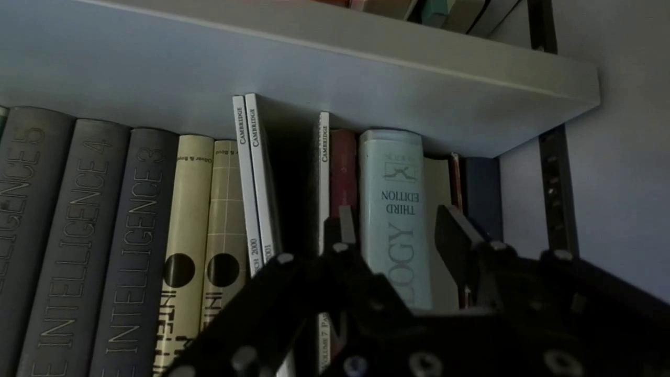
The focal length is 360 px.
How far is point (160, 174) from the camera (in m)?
0.26
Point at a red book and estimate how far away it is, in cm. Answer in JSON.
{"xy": [343, 137], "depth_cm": 23.9}
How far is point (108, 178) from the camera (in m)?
0.26
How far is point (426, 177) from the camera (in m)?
0.26
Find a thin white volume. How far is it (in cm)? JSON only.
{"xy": [238, 100], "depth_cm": 20.9}
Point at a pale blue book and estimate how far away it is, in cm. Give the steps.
Position in the image: (394, 242)
Endpoints: (360, 222), (425, 218)
Size in the image = √((425 − 360)² + (222 − 218)²) = 65 px
Actual size ≈ 4.1 cm
Distance from the camera = focal length × actual size / size in the image = 360 × 4.1 / 65 = 22.7 cm
